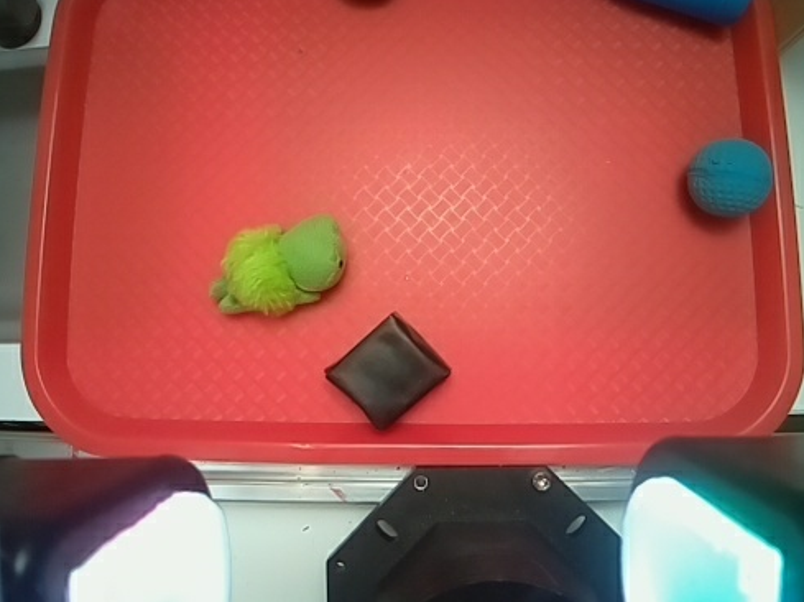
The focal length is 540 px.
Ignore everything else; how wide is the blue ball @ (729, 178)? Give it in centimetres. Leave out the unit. 4.1
